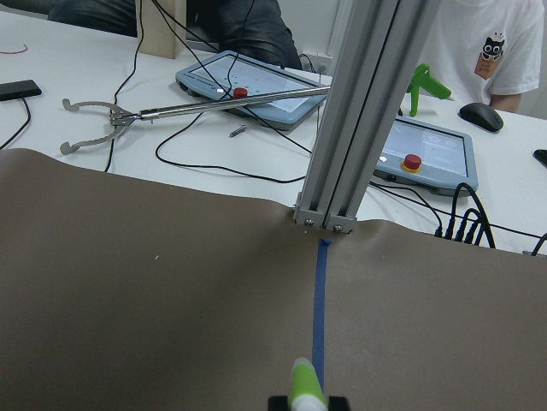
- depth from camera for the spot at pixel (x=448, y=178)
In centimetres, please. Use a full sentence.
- The range from the camera to the spot at pixel (x=448, y=178) is 70.5 cm.
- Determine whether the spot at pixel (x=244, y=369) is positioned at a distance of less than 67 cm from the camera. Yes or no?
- yes
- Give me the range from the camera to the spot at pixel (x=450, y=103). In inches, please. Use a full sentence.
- In this image, the depth of the spot at pixel (x=450, y=103) is roughly 41.1 in.
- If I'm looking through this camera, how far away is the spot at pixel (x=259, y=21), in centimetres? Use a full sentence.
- The distance from the camera to the spot at pixel (x=259, y=21) is 111.6 cm.
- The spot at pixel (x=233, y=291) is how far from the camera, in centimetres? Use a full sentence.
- Seen from the camera, the spot at pixel (x=233, y=291) lies at a depth of 36.5 cm.
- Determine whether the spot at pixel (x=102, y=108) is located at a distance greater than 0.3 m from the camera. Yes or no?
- yes
